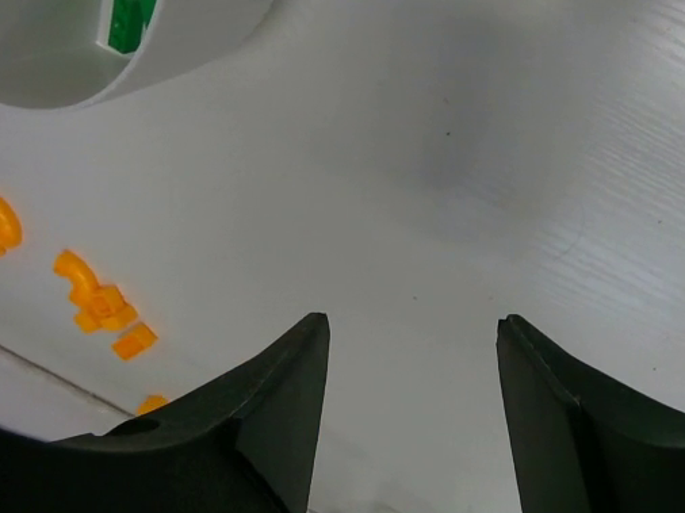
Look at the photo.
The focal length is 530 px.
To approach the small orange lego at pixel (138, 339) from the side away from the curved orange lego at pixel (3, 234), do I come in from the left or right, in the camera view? Right
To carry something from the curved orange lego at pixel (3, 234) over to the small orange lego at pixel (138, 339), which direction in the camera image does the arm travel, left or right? Right
